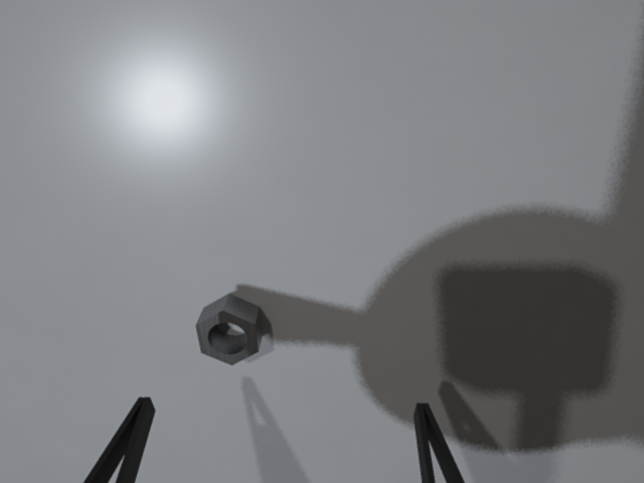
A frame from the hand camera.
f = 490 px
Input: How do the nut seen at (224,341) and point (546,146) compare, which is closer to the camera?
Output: point (546,146)
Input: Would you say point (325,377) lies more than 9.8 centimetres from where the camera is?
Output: yes
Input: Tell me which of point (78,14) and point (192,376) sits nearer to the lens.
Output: point (78,14)
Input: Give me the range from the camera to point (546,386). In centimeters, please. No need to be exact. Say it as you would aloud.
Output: eighteen centimetres
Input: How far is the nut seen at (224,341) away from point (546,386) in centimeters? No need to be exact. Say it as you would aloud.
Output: twelve centimetres
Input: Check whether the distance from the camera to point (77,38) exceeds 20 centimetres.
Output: no
